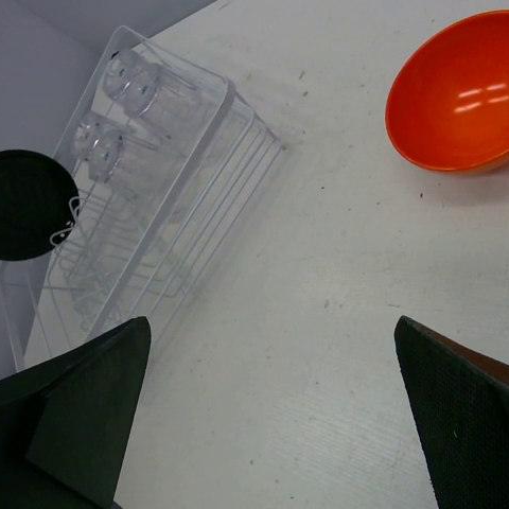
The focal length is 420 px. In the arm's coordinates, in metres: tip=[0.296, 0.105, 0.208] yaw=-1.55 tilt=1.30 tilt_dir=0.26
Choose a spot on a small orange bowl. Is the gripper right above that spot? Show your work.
Small orange bowl: pixel (480, 89)
Where the gripper would land: (452, 357)
Error right in the picture: about 0.054 m
Error up in the picture: about 0.180 m
Picture right, in the arm's axes = (cos(yaw), sin(yaw)) = (cos(-1.55), sin(-1.55)) = (0.021, -1.000)
Picture up, in the arm's axes = (-sin(yaw), cos(yaw)) = (1.000, 0.021)
Move = error right * picture right + error up * picture up = 0.054 * (0.021, -1.000) + 0.180 * (1.000, 0.021) = (0.181, -0.050) m
New position = tip + move = (0.296, 0.105) + (0.181, -0.050) = (0.477, 0.055) m
Length of the move = sqrt(0.181^2 + (-0.050)^2) = 0.188 m
Lined up (within 0.02 m)? 0.188 >= 0.02, so no
